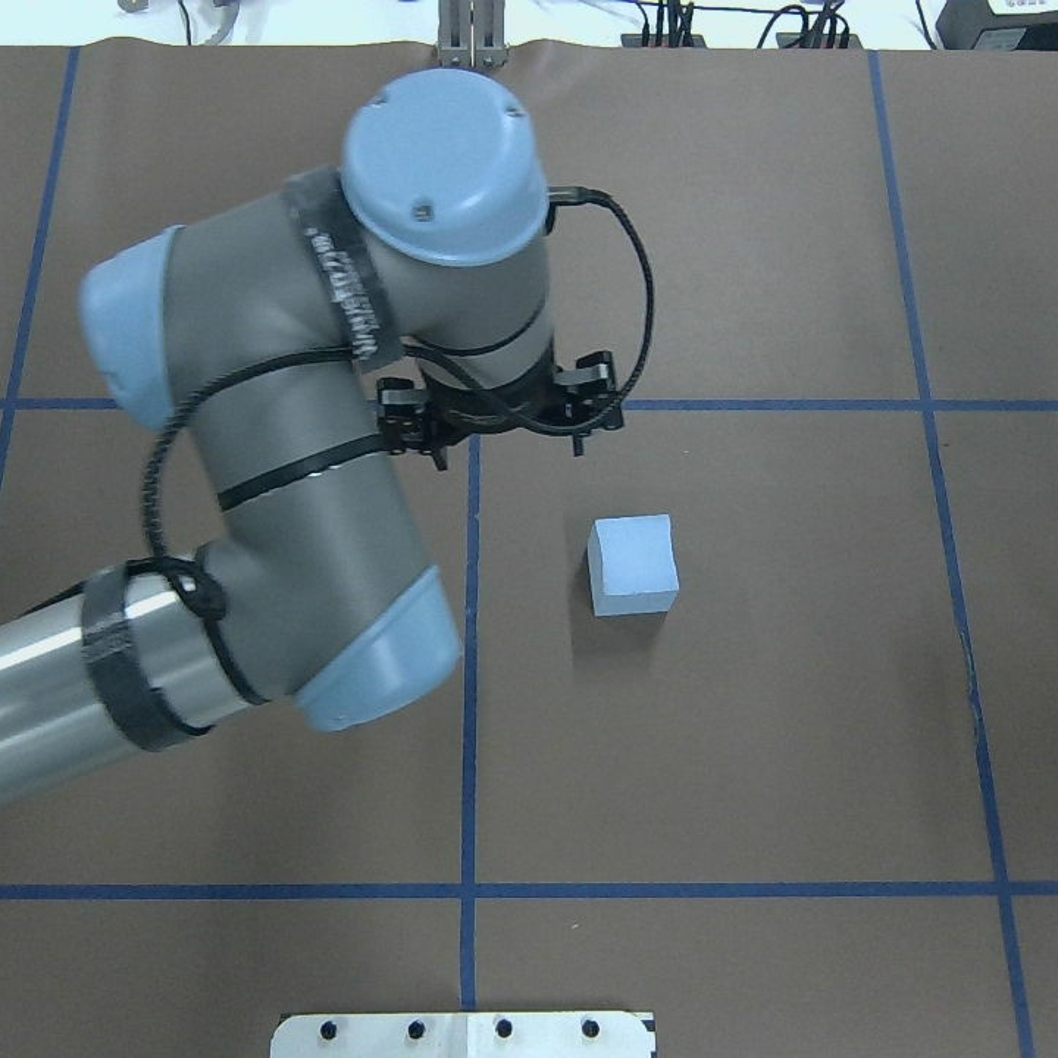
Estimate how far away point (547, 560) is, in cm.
85.3
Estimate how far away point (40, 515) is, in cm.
85.6
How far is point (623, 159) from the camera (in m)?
0.994
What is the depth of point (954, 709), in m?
0.812
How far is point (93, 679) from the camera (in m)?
0.416
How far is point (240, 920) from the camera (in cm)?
74.9
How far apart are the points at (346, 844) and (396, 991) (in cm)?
10.8
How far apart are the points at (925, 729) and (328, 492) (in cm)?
58.2
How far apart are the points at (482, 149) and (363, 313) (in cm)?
8.1
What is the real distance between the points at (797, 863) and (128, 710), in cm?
54.0
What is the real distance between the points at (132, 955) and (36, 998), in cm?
7.2
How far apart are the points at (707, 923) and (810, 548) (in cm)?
31.0
